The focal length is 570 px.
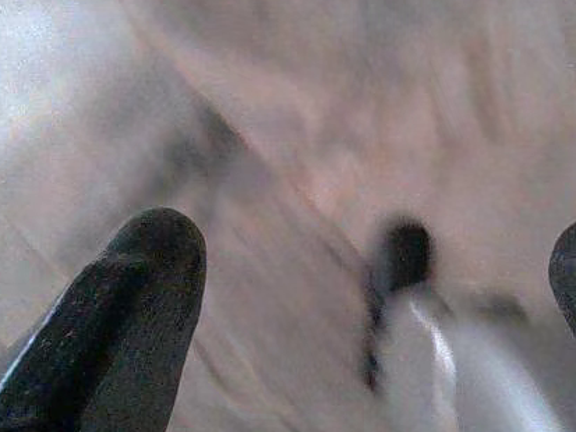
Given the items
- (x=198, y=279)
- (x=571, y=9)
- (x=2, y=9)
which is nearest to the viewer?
(x=198, y=279)

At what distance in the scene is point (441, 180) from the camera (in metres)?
0.63

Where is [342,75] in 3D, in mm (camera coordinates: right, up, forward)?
(64, 162, 651)

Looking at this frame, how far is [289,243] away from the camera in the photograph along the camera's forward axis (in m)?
0.67

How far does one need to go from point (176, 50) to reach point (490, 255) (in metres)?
0.43

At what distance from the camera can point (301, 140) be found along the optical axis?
661 millimetres

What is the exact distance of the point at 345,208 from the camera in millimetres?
655

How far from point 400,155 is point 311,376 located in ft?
0.92

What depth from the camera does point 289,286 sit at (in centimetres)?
67.1

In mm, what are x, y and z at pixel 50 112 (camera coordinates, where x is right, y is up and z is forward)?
(-282, 125, 710)

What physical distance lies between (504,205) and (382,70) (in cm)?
20.8

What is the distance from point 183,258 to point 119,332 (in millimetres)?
25

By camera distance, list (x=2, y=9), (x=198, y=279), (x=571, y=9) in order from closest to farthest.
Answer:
1. (x=198, y=279)
2. (x=571, y=9)
3. (x=2, y=9)

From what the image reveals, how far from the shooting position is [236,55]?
2.190ft

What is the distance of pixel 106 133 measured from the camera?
0.70m

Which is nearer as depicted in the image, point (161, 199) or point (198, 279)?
point (198, 279)

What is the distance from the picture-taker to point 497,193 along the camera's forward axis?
62.4 centimetres

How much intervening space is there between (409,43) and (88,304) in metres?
0.63

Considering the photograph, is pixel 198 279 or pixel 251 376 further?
pixel 251 376

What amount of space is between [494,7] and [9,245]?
2.121ft

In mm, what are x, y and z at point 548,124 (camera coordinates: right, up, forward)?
(295, 104, 614)

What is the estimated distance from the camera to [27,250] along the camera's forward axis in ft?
2.39

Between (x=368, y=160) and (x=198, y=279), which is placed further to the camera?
(x=368, y=160)
